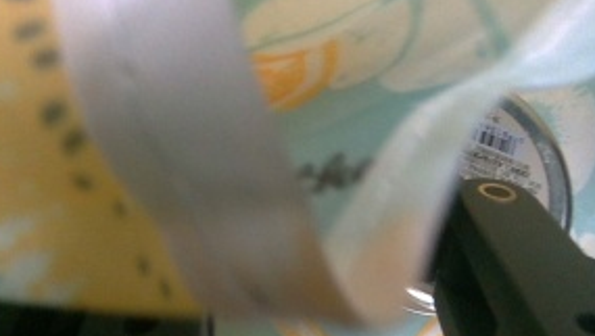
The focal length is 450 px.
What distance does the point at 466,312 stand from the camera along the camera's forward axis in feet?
0.234

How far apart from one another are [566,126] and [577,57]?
0.027 metres

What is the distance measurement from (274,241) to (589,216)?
12.3 centimetres

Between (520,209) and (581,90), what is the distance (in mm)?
115

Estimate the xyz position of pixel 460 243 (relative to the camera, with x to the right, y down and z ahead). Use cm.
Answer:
(2.6, 1.2, 7.3)

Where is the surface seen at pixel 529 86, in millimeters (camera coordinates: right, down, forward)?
(78, -28, 156)

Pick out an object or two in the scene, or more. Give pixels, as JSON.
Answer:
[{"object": "tin", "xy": [525, 153]}, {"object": "white hem", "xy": [180, 176]}]

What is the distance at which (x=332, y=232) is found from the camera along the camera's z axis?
90 mm

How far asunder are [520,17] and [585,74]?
0.033 meters

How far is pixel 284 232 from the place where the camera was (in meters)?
0.087

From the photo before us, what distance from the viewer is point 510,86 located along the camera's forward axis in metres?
0.152

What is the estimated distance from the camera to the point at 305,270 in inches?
3.51

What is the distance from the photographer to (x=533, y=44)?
0.159 m

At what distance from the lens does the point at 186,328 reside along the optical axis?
0.172 ft

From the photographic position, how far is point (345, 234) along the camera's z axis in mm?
91
